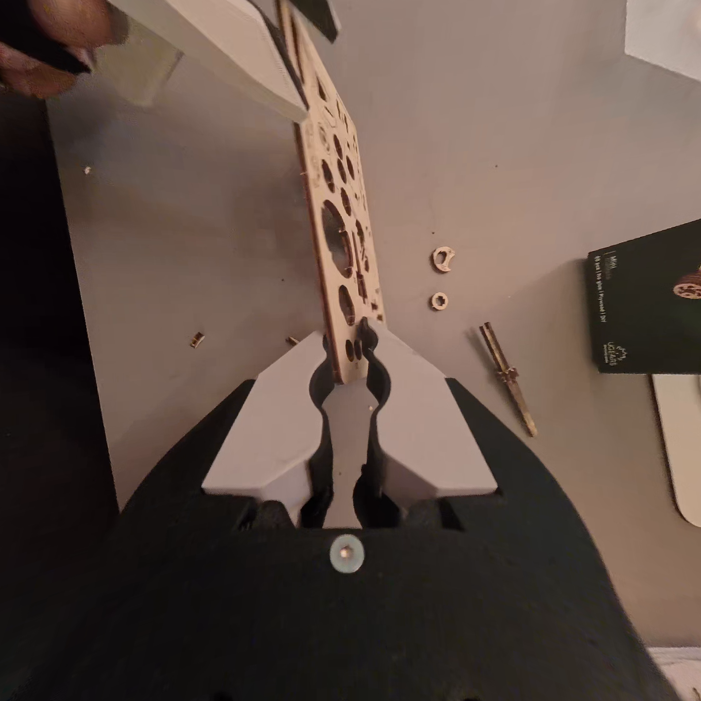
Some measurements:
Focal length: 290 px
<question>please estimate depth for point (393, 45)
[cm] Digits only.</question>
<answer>21.3</answer>
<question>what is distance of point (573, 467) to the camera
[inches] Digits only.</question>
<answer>8.8</answer>
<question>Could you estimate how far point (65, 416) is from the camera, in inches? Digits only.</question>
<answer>6.5</answer>
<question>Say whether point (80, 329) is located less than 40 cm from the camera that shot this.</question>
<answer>yes</answer>
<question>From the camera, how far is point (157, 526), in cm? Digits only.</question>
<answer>5.6</answer>
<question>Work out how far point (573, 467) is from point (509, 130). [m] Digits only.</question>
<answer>0.264</answer>
